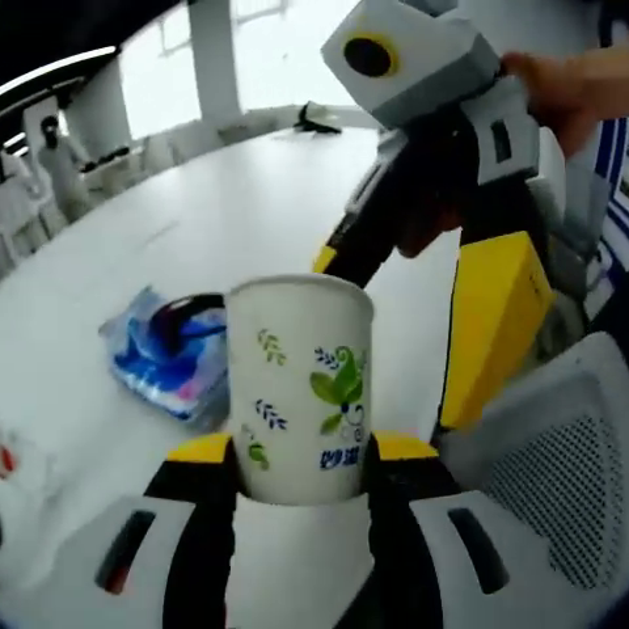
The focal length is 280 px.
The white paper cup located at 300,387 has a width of 5.1 cm.
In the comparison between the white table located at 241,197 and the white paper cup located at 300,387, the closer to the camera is the white paper cup.
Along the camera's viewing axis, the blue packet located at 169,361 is 24.7 cm out.
